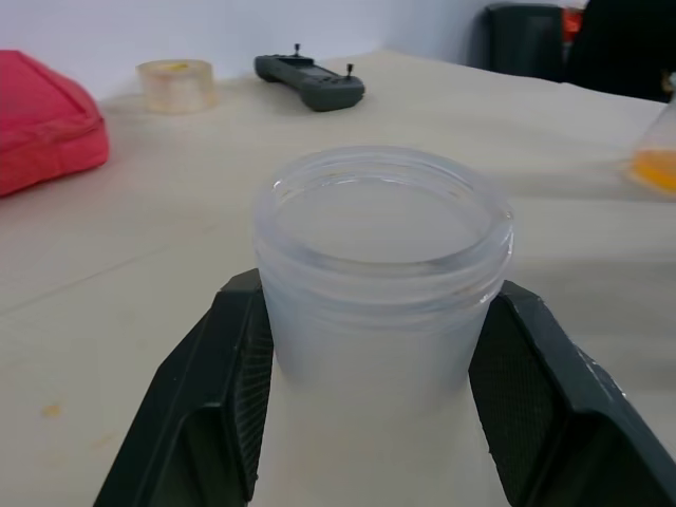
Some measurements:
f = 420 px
How far away from the viewer does the spot at pixel column 321, row 286 sit? Report lengths in cm. Tell me briefly.
Answer: Roughly 6.5 cm from the viewpoint.
Can you tell me whether the spot at pixel column 168, row 91 or the spot at pixel column 428, row 392 is closer to the camera? Answer in a sentence.
Answer: It looks like the spot at pixel column 428, row 392 is nearer.
what depth is the spot at pixel column 317, row 264 at
Report lengths in cm. Answer in a sentence.
Answer: The camera is 6.5 cm from the spot at pixel column 317, row 264.
How long would a straight line from the spot at pixel column 255, row 322 to the spot at pixel column 168, row 91 be? Report lengths in cm. Tell me briefly.
Answer: ~57.8 cm
If I'm looking through this camera, how far away is the spot at pixel column 255, row 322? Report lengths in cm. Tell me briefly.
Answer: Maybe 6.9 cm.
Does the spot at pixel column 362, row 177 fall at a range of less than 6.4 cm from the camera? Yes or no?
Answer: no
